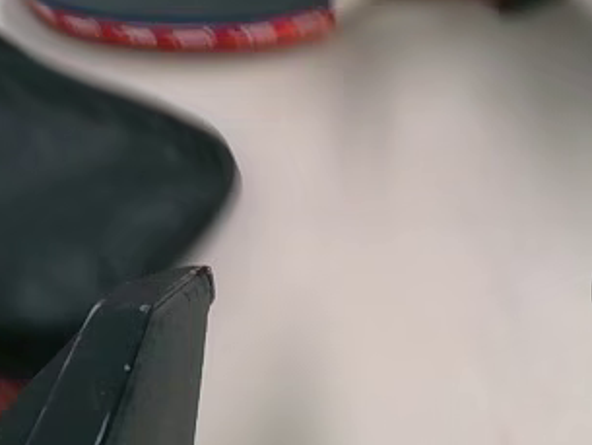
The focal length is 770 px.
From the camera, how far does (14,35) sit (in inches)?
12.23

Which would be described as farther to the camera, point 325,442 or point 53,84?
point 53,84

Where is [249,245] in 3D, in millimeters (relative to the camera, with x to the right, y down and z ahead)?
(-14, 7, 233)

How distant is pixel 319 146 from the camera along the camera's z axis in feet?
0.868

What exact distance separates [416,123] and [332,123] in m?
0.030

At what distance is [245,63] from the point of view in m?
0.299

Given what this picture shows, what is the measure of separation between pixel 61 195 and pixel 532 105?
0.171 metres

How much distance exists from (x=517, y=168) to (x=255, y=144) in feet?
0.295

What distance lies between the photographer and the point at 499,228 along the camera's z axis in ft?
0.784

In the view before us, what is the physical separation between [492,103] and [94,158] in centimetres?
14.5

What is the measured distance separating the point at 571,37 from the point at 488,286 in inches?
5.84

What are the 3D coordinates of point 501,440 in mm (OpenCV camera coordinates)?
(51, 54, 186)

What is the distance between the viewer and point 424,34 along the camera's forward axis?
1.038ft

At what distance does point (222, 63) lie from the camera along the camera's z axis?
0.982 feet

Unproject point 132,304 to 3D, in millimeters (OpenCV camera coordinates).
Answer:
(-17, 8, 79)

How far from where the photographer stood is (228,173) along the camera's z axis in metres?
0.243

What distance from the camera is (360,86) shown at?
0.289 metres

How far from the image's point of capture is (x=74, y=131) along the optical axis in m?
0.257

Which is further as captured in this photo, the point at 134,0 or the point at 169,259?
the point at 134,0

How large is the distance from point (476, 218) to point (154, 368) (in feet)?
0.605
